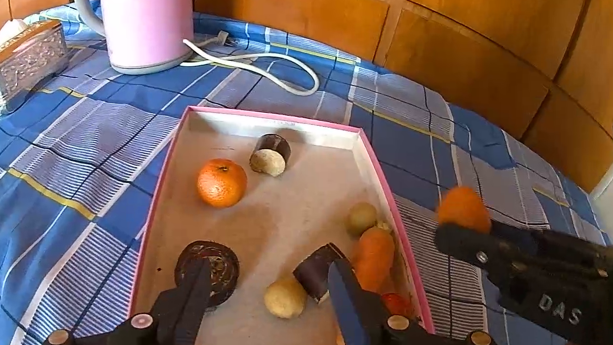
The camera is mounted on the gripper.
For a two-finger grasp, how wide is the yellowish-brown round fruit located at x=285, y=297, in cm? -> To grasp the yellowish-brown round fruit located at x=285, y=297, the gripper must open about 2.6 centimetres.
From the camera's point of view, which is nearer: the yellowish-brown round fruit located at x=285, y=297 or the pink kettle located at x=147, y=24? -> Of the yellowish-brown round fruit located at x=285, y=297 and the pink kettle located at x=147, y=24, the camera is closer to the yellowish-brown round fruit.
